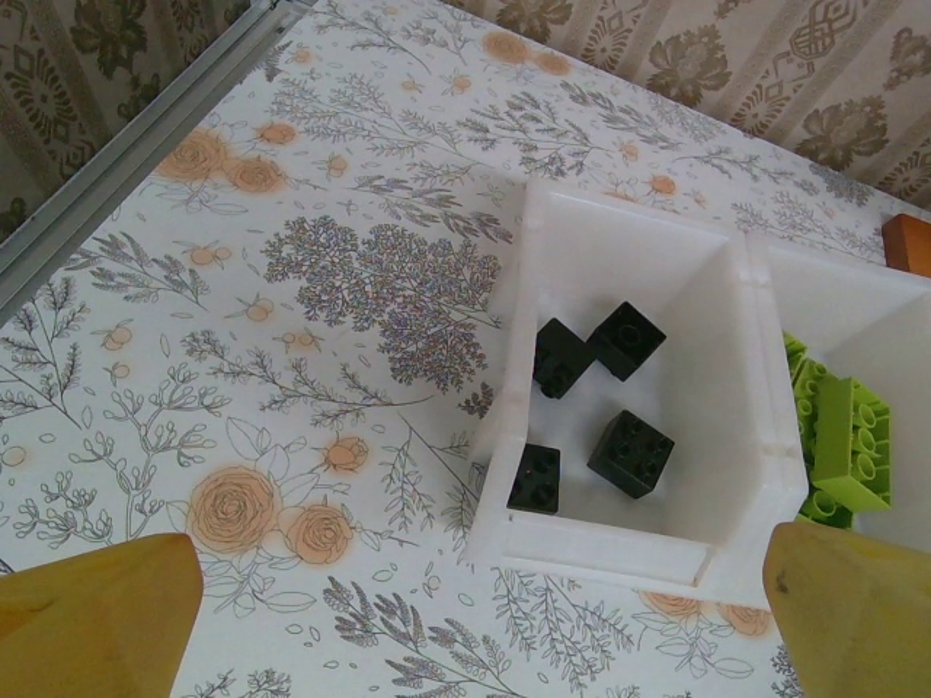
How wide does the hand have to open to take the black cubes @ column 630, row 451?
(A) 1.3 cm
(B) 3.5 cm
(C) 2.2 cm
(B)
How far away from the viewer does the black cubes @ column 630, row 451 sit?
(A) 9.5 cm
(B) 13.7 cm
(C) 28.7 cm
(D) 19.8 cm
(C)
